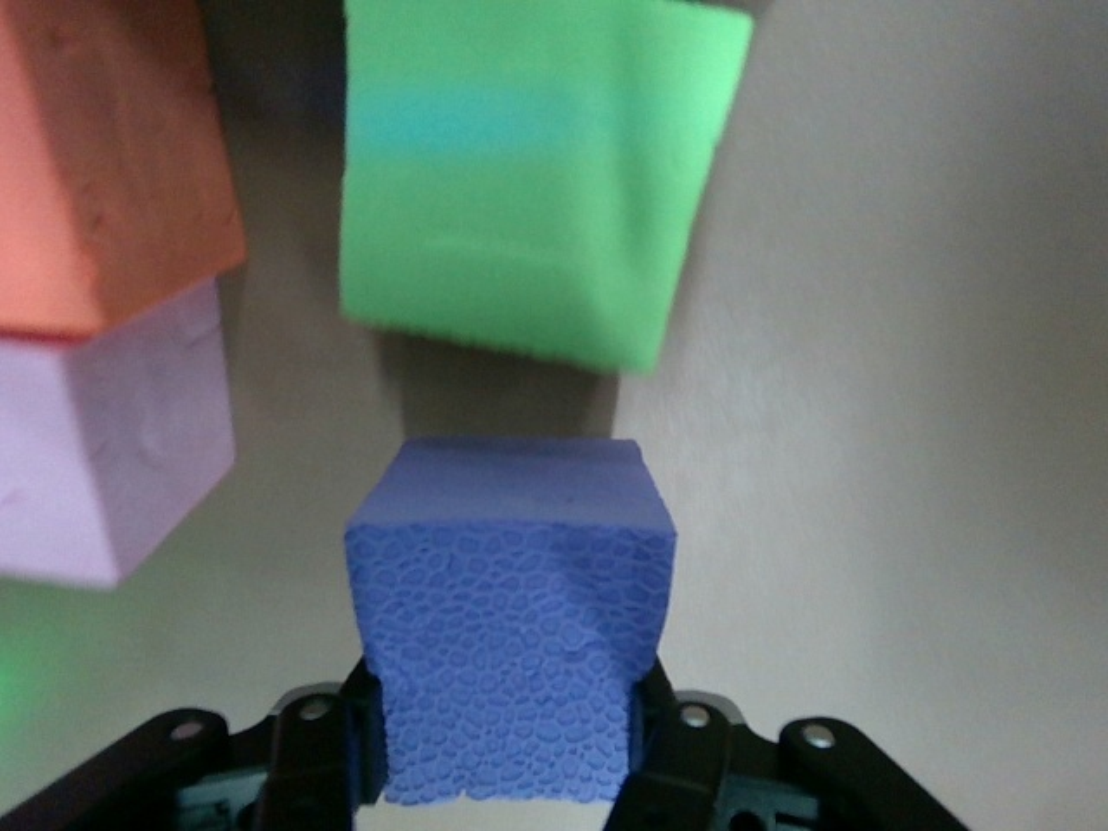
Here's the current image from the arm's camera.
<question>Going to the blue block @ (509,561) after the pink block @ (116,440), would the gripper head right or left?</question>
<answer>right</answer>
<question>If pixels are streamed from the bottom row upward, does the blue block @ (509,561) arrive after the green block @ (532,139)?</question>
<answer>no</answer>
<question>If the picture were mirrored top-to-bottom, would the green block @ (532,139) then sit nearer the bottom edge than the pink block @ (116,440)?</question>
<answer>yes</answer>
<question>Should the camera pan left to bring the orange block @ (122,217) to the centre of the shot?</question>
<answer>yes</answer>
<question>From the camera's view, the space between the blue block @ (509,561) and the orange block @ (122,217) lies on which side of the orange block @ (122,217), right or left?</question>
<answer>right</answer>
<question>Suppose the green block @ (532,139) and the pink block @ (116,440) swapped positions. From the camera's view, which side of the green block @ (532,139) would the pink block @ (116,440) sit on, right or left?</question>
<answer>right</answer>
